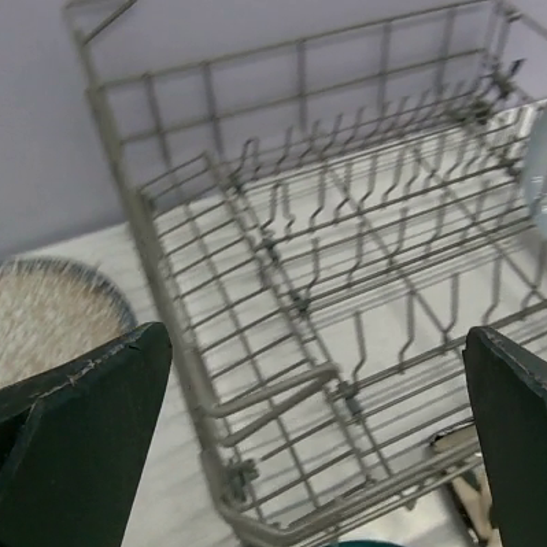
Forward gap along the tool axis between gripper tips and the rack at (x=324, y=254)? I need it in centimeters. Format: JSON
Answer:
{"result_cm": 31.3}
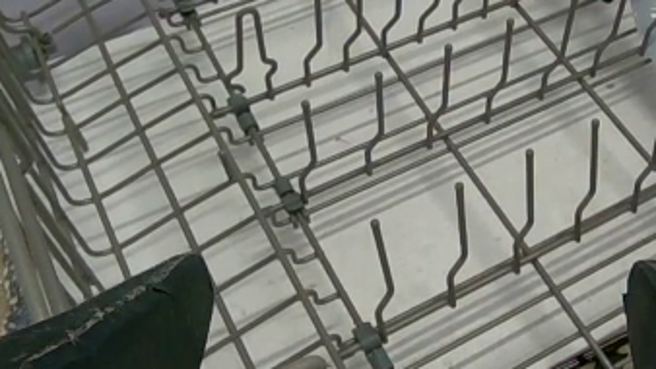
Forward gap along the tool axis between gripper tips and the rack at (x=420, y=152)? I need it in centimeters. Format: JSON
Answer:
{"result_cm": 27.2}
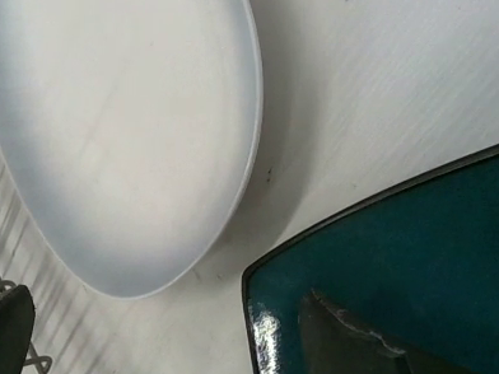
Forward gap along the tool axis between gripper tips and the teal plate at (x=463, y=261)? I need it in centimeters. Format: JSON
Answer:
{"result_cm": 0.8}
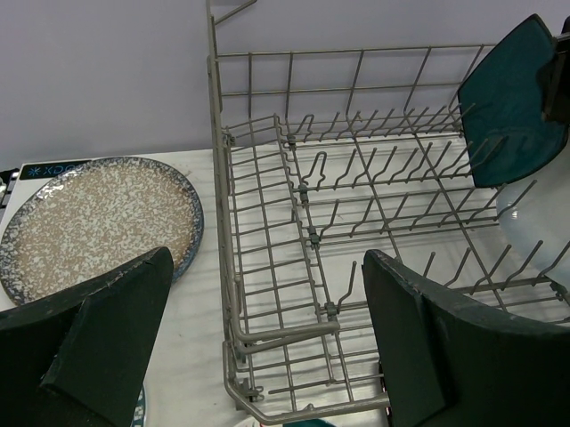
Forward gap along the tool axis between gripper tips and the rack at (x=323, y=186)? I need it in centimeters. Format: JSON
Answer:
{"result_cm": 30.3}
